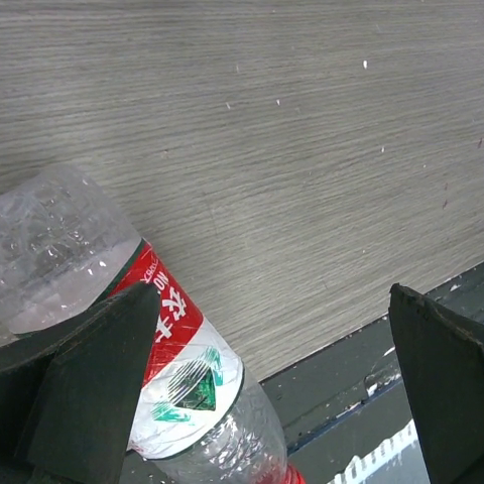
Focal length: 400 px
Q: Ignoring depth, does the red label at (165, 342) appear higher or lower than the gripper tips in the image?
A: lower
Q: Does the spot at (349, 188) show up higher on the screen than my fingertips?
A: yes
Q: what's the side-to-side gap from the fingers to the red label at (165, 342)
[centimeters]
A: 4.5 centimetres left
